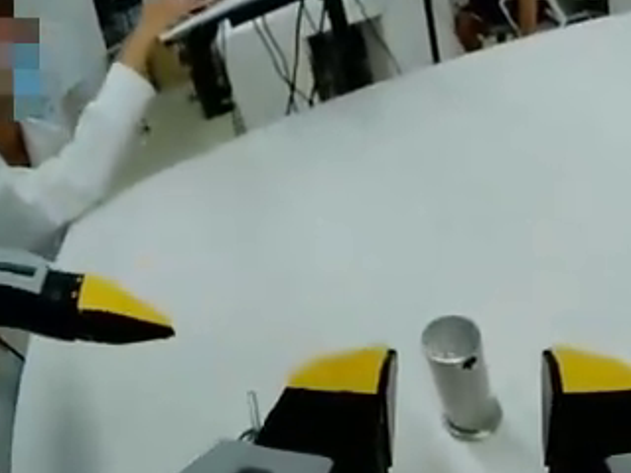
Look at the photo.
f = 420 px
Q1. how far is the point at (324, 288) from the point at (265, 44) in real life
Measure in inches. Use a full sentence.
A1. The segment joining the point at (265, 44) and the point at (324, 288) has a length of 71.5 in.

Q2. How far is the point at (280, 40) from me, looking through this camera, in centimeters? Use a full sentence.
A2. Looking through the camera, the point at (280, 40) is about 182.3 cm away.

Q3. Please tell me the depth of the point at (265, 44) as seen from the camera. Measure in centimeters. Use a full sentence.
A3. The point at (265, 44) sits 181.1 cm from the camera.

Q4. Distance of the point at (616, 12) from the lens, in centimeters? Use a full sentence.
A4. The camera sees the point at (616, 12) at a depth of 225.1 cm.

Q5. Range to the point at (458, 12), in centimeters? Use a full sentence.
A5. Looking through the camera, the point at (458, 12) is about 195.6 cm away.

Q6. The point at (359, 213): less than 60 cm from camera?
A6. yep

